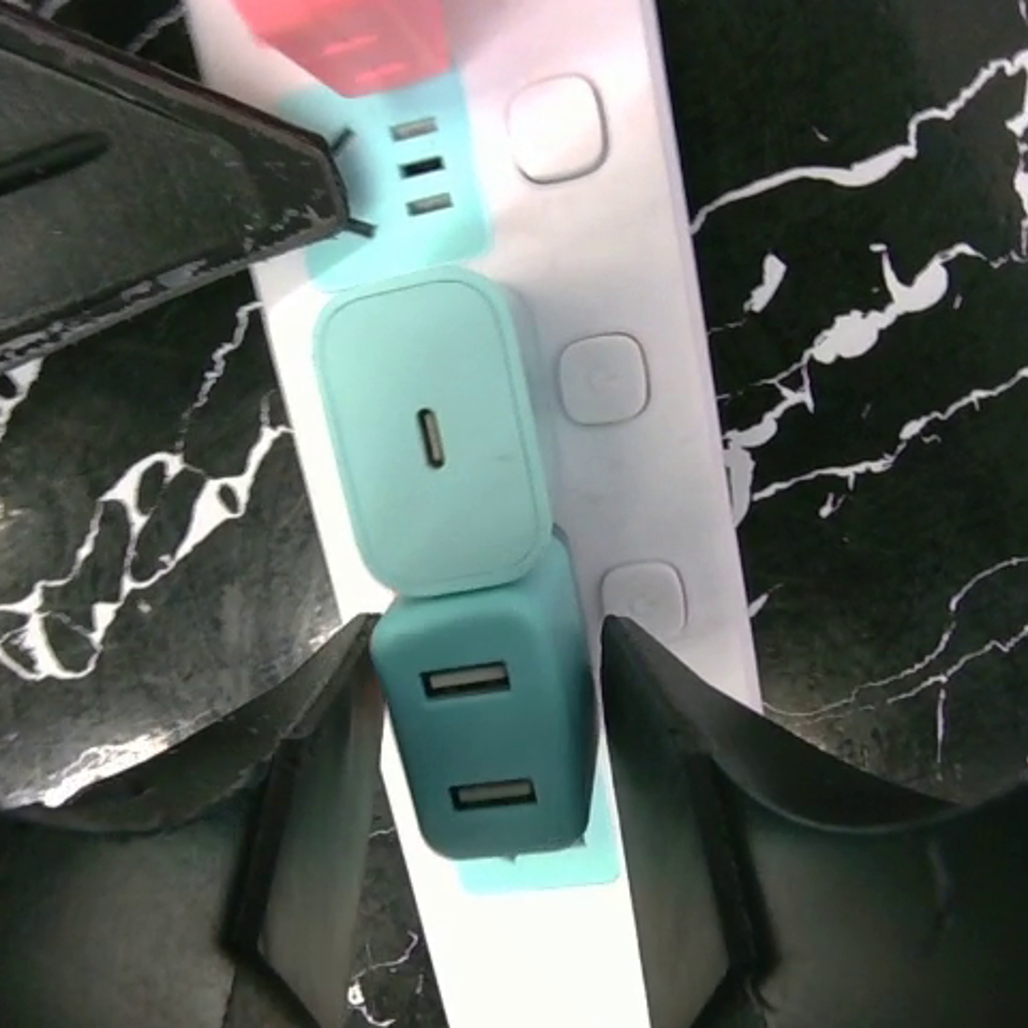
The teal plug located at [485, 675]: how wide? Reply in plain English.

The width of the teal plug located at [485, 675] is 3.1 centimetres.

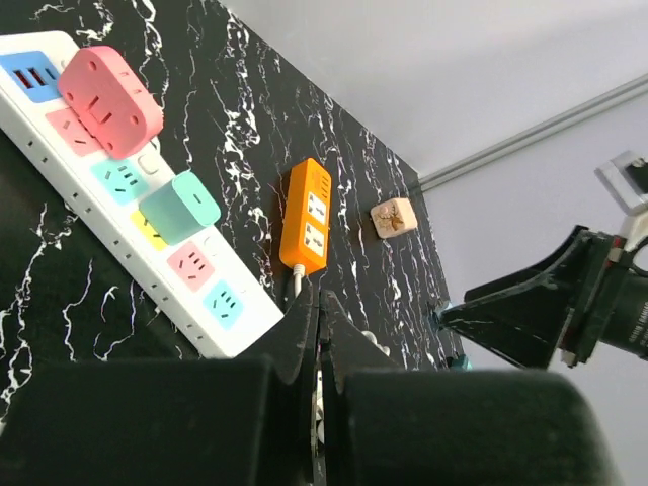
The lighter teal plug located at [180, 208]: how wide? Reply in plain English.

The width of the lighter teal plug located at [180, 208] is 4.8 centimetres.

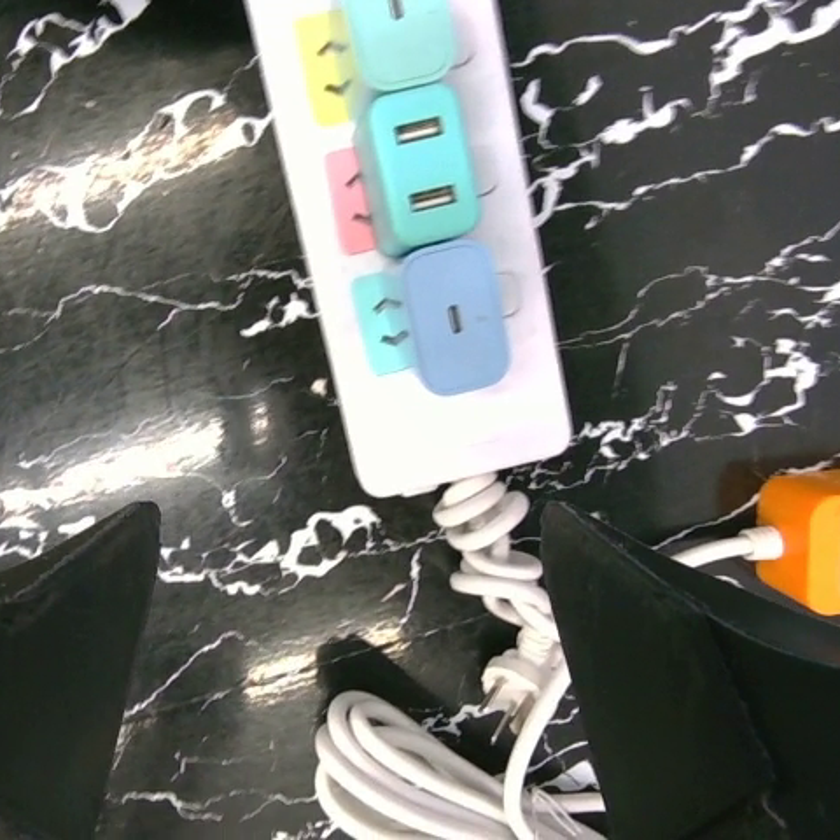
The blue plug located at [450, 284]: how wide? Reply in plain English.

The width of the blue plug located at [450, 284] is 2.7 centimetres.

